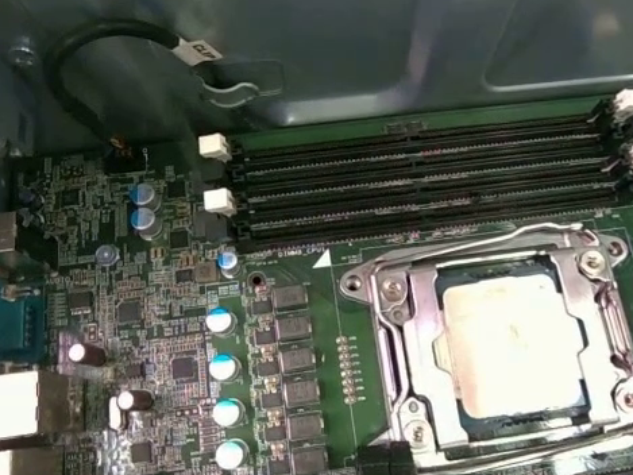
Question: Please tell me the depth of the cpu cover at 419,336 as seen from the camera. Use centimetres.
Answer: 17.0 cm from the camera.

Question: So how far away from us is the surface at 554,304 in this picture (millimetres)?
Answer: I'd estimate 170 mm.

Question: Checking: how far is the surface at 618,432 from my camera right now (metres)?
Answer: The surface at 618,432 sits about 0.161 m away.

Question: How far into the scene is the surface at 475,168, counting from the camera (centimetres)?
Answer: 19.3 cm from the camera.

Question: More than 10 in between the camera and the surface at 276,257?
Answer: no

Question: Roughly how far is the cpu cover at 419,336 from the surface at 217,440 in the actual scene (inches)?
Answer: That's roughly 2.8 in.

